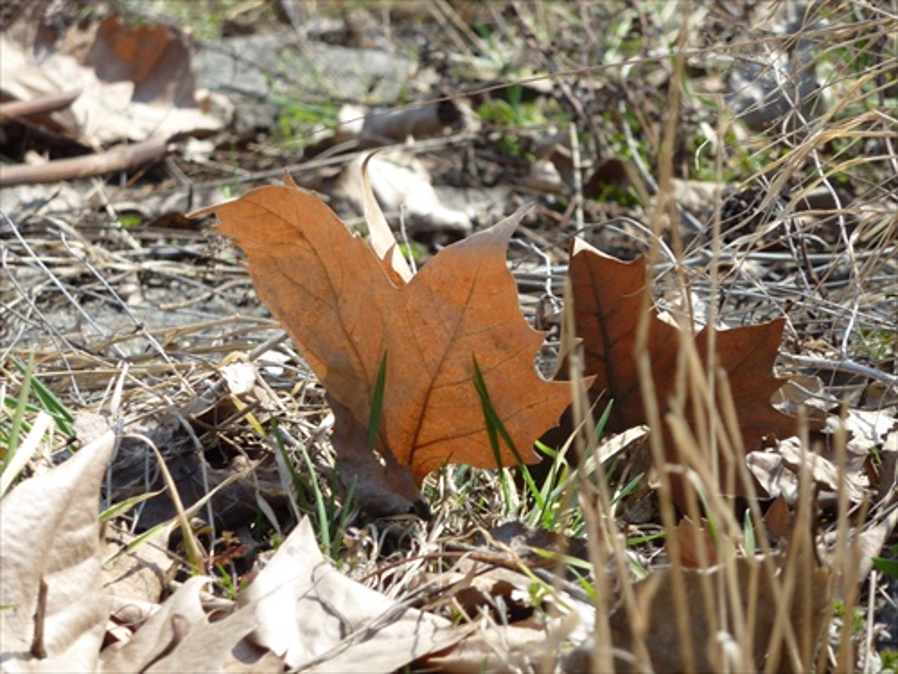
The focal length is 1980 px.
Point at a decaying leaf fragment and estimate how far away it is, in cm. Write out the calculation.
Pixel: (401, 329)
Edges: (225, 203), (545, 430)
Span in the image = sqrt((545 - 225)^2 + (430 - 203)^2) = 392 px
Actual span: about 13.0 cm
Distance = focal length * actual span / span in the image = 1980 * 13.0 / 392 = 65.7 cm
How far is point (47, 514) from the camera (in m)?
0.599
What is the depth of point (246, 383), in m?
0.715
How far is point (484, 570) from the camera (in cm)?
63.4
